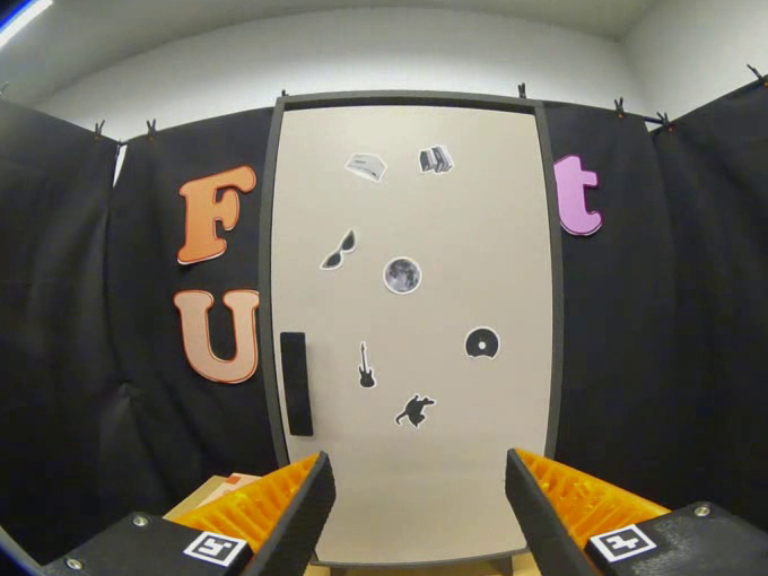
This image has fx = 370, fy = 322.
<question>Where the shoe cabinet near (412, 334) is the reference, is the black vertical handle right or left of it in the photo?</question>
<answer>left</answer>
<question>Does the shoe cabinet near (412, 334) span more than 6 in in width? Return a boolean.</question>
<answer>True</answer>
